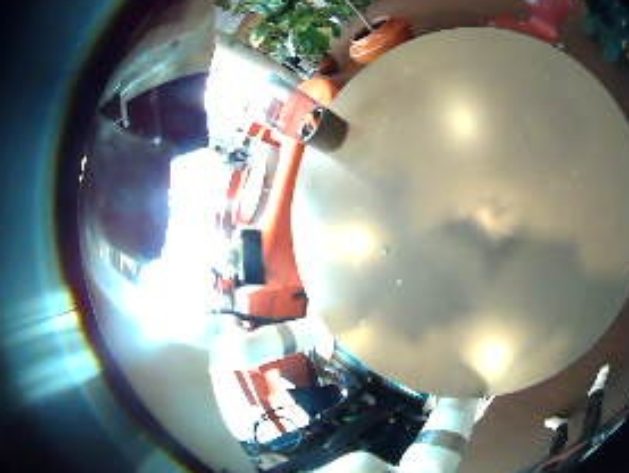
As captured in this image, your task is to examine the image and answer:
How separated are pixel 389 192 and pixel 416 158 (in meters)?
0.086

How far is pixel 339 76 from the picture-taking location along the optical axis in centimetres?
198.6

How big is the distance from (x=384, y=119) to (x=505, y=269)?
0.398 meters

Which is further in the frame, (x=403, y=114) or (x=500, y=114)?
(x=403, y=114)

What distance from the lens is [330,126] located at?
39.9 cm

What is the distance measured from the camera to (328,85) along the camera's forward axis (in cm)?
130.2

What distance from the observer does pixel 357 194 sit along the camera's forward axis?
37.1 cm

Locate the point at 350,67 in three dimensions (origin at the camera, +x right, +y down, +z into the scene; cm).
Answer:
(27.2, -250.9, 180.2)

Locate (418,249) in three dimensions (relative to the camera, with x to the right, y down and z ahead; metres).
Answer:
(0.168, 0.026, 0.245)

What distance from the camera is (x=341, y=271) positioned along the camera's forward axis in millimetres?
398

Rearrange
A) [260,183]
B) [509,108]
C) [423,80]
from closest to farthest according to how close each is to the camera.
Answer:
1. [509,108]
2. [423,80]
3. [260,183]

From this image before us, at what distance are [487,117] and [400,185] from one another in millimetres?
208

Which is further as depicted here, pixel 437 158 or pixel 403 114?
pixel 403 114

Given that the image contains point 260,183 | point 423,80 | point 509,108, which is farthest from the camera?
point 260,183

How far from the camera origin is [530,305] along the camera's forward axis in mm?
94

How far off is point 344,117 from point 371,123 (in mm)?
140

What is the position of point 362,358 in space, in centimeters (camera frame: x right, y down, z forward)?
(8.1, 27.7, 33.9)

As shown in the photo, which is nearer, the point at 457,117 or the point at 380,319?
the point at 457,117

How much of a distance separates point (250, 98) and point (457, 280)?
1.778 ft

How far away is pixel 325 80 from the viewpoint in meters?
1.383

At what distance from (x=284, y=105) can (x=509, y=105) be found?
0.463 m

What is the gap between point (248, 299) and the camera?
57.43 inches

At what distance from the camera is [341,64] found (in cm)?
202.2
